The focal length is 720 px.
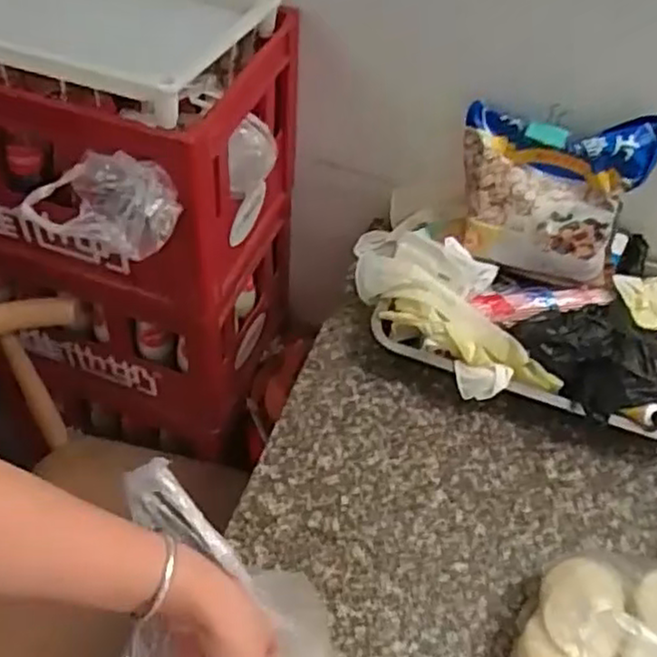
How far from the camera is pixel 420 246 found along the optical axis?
81.8 cm

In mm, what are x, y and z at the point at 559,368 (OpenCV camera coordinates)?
(236, 41, 749)

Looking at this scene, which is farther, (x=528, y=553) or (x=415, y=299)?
(x=415, y=299)

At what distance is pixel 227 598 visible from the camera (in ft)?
1.428

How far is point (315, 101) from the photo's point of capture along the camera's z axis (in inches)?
41.19

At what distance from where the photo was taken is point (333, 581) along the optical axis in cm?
66.0

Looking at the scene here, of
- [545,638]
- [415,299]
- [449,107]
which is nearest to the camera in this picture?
[545,638]

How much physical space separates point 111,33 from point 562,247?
0.541 meters

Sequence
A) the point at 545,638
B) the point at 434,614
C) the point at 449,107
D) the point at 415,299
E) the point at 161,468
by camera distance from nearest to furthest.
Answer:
the point at 161,468
the point at 545,638
the point at 434,614
the point at 415,299
the point at 449,107

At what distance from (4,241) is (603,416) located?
713 mm

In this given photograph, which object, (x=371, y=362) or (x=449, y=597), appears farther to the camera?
(x=371, y=362)

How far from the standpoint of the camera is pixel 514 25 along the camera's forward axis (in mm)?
934

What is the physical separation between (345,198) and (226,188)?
0.862 ft

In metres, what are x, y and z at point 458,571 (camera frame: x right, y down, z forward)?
(0.120, 0.226, 0.674)

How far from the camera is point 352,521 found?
0.697m

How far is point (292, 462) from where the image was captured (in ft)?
2.403

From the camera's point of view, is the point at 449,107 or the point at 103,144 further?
the point at 449,107

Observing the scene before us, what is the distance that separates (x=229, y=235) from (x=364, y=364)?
226 millimetres

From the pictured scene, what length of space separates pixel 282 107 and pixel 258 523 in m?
0.489

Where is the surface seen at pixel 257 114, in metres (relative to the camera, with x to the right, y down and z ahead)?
(-0.078, -0.236, 0.793)

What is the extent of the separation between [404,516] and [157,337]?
0.427 meters

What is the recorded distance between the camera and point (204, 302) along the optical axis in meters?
0.828

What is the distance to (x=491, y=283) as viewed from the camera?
0.863m
